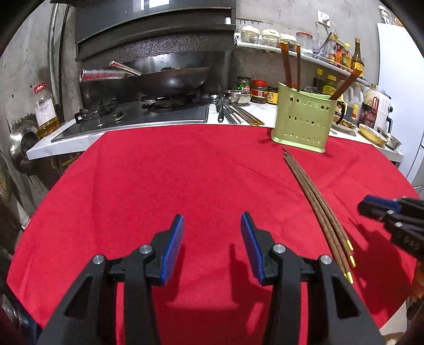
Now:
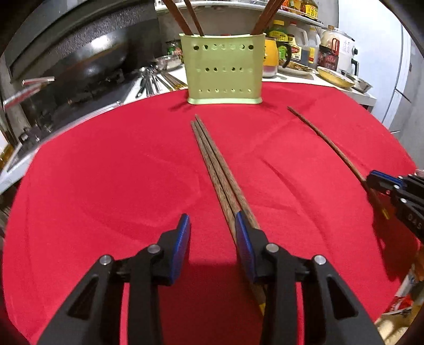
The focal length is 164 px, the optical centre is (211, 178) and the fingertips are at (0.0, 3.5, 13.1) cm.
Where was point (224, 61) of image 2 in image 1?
[308, 115]
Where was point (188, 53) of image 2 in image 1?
[284, 101]
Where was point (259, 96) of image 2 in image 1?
[324, 148]
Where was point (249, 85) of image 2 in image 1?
[319, 137]
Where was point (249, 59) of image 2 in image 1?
[324, 118]
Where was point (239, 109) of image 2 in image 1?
[310, 154]
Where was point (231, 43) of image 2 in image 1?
[315, 102]
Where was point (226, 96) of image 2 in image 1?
[302, 142]
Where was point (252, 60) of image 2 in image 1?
[326, 119]
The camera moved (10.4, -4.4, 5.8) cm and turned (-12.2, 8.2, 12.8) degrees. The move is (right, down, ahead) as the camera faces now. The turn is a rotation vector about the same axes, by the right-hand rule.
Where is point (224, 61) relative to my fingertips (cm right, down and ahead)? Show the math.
Same point in image 1: (308, 115)
Lens distortion: too large to triangulate
Depth ~ 21.3 cm
Right of the camera ~ 2.1 cm
Down from the camera ~ -18.7 cm
From the fingertips = (right, down, depth) - fingertips = (2.1, -18.7, 21.3) - (0.0, 3.5, 13.1) = (2.1, -22.2, 8.2) cm
Would the fingertips close on that exact spot? no
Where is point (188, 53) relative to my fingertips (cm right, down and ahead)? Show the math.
Same point in image 1: (284, 101)
Lens distortion: too large to triangulate
Depth ~ 20.3 cm
Right of the camera ~ -3.6 cm
Down from the camera ~ -19.9 cm
From the fingertips = (right, down, depth) - fingertips = (-3.6, -19.9, 20.3) - (0.0, 3.5, 13.1) = (-3.6, -23.4, 7.2) cm
Would the fingertips close on that exact spot? no
